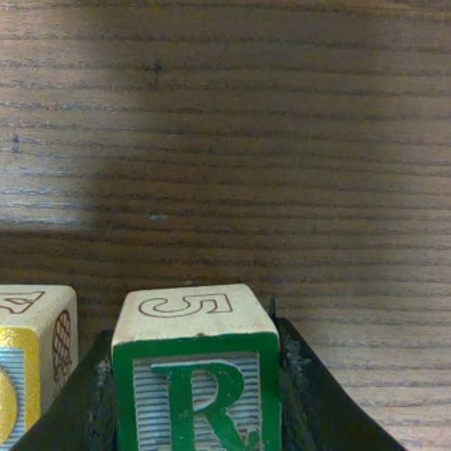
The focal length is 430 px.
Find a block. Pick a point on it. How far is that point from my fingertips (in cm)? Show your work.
Where the fingertips would meet: pixel (183, 368), depth ≈ 9.5 cm
Block: pixel (196, 349), depth ≈ 7.5 cm
Forward = object depth − fingertip depth = 7.5 − 9.5 = -2.0 cm
Right of the fingertips ≈ 0.2 cm
Down from the fingertips ≈ -1.1 cm
Total distance = √(forward² + right² + down²) = √((-2.0)² + 0.2² + (-1.1)²) = 2.3 cm
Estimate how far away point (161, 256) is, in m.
0.106
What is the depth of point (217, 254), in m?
0.107
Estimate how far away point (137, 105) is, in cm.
10.4
